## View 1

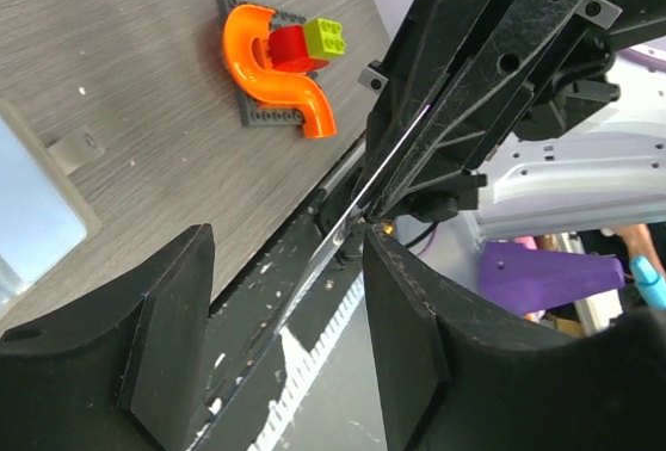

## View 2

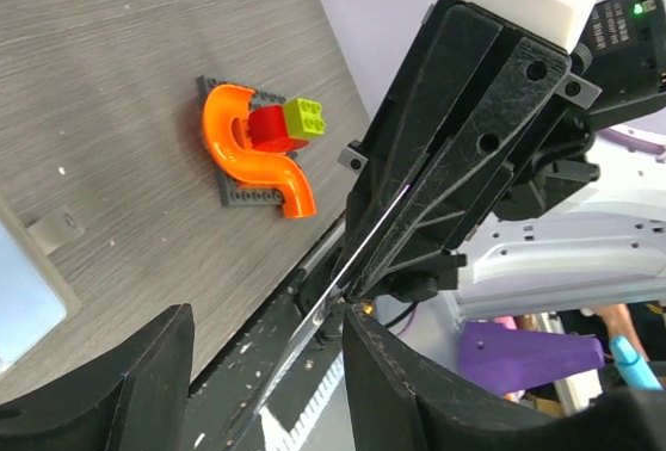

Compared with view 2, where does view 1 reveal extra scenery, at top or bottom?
bottom
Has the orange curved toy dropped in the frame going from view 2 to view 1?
no
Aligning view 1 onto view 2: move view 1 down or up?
down
